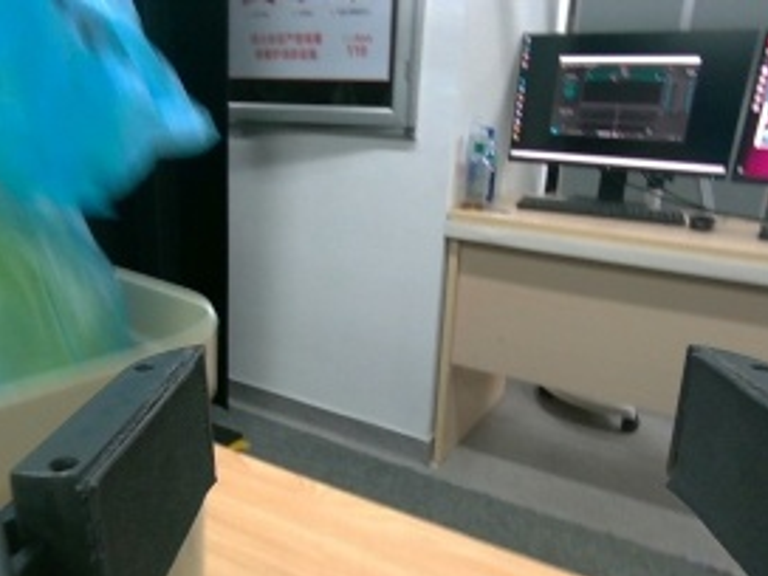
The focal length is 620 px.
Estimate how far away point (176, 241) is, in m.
1.642
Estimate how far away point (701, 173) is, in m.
1.591
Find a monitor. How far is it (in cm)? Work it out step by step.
Location: (628, 97)
Endpoints: (515, 115), (741, 115)
Size in pixels = 741 - 515 = 226 px
Real size ≈ 58.5 cm
Distance = focal length · real size / size in pixels = 620 · 58.5 / 226 = 160.5 cm
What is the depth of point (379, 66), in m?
1.510
